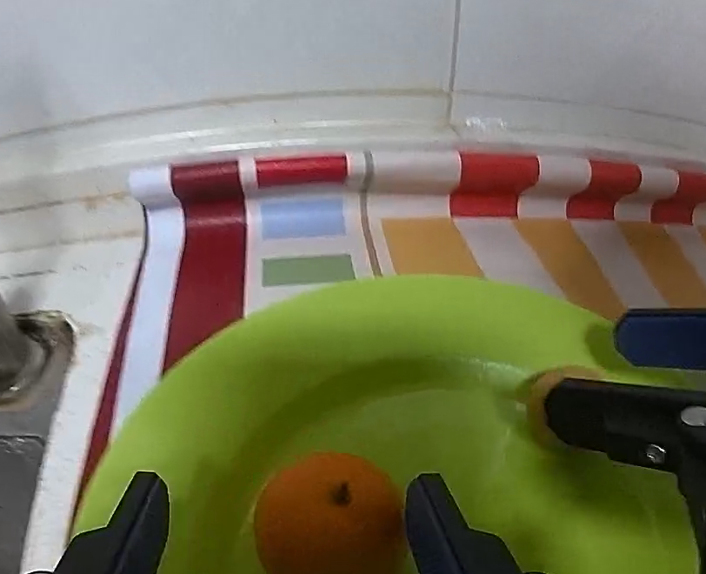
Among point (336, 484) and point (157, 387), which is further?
point (157, 387)

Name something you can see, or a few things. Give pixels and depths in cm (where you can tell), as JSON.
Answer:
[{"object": "orange", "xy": [329, 525], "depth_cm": 11.1}, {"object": "tan fruit", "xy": [540, 393]}]

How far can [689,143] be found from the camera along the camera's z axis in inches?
11.05

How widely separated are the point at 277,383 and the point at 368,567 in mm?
76

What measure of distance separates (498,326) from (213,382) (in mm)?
106

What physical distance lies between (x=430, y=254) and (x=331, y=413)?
107mm

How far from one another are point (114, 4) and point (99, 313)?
14.4cm

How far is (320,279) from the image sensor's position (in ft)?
0.778

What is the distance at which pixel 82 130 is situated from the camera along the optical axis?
0.236m

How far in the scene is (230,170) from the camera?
0.237 m

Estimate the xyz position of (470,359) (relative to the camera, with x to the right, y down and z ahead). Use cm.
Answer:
(4.3, 2.6, 19.0)

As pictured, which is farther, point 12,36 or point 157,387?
point 12,36

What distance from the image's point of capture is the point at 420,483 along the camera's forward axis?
10.6 centimetres

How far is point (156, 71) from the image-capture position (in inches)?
8.92

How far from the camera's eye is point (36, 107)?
0.224 meters

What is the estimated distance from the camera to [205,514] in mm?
139

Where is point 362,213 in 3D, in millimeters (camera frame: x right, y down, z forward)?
(5, -37, 269)

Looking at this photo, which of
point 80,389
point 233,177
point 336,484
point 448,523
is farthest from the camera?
point 233,177
